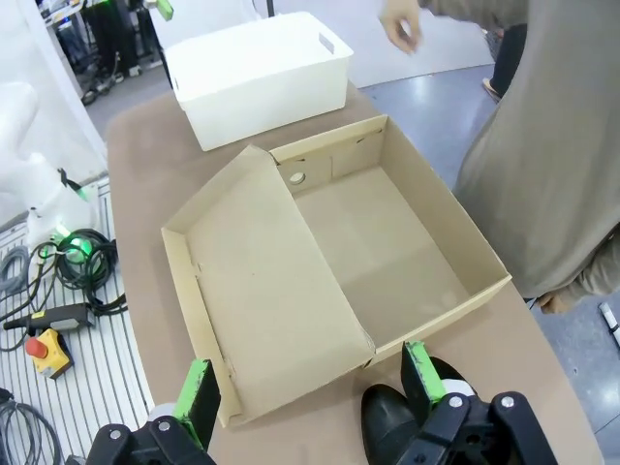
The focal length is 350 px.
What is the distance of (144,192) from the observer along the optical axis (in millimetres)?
650

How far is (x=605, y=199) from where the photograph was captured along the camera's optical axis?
37.9 centimetres

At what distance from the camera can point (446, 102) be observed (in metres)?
2.212

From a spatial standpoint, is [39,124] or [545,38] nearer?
[545,38]

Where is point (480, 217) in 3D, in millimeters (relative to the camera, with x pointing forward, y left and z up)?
(673, -351, 50)

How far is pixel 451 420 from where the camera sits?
86 millimetres

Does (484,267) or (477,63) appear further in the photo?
(477,63)

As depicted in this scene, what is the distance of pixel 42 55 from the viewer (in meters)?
1.108

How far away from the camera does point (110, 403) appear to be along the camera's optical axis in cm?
57.2

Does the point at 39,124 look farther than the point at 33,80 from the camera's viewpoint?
Yes

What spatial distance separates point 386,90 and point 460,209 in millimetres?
2072

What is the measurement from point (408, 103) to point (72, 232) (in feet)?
7.019

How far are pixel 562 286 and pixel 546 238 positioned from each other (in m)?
0.169

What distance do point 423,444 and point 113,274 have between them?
0.790 meters

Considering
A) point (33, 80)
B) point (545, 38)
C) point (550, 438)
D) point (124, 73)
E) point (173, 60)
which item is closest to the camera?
point (545, 38)

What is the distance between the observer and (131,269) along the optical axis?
56.7 centimetres

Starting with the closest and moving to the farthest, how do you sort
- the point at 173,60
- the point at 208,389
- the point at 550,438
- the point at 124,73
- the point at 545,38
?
the point at 208,389 < the point at 545,38 < the point at 550,438 < the point at 173,60 < the point at 124,73

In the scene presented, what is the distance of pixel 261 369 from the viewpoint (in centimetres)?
44.2

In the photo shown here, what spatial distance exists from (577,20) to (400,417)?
1.881ft

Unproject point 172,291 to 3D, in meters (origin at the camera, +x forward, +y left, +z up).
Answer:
(0.547, 0.224, -0.081)

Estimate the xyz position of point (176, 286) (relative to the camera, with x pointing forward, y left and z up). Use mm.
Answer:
(506, 200, -68)

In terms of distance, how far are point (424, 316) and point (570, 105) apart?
383 mm

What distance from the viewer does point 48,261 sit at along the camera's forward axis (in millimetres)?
669
